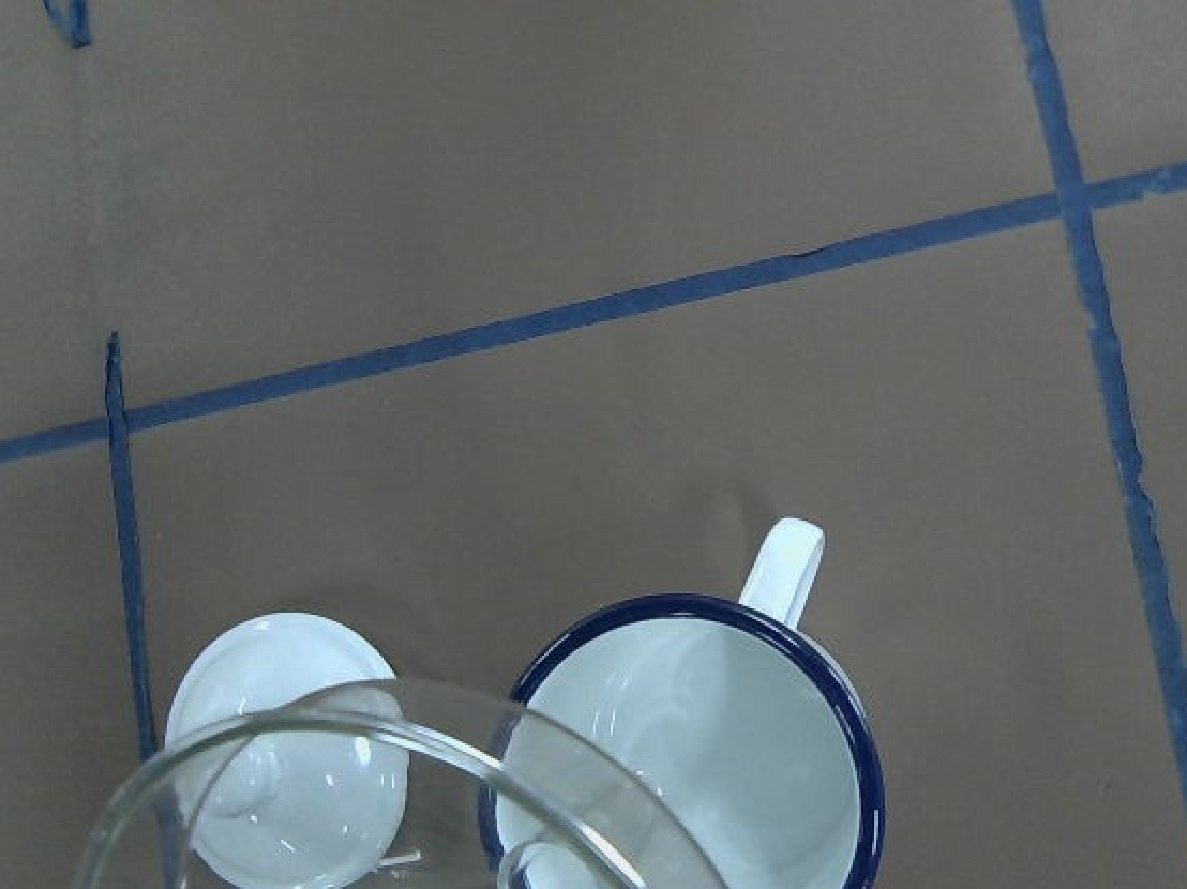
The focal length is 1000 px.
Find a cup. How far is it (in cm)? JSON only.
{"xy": [708, 695], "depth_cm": 34.8}
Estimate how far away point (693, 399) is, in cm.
37.5
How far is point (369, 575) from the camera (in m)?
0.398
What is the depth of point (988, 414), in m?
0.351
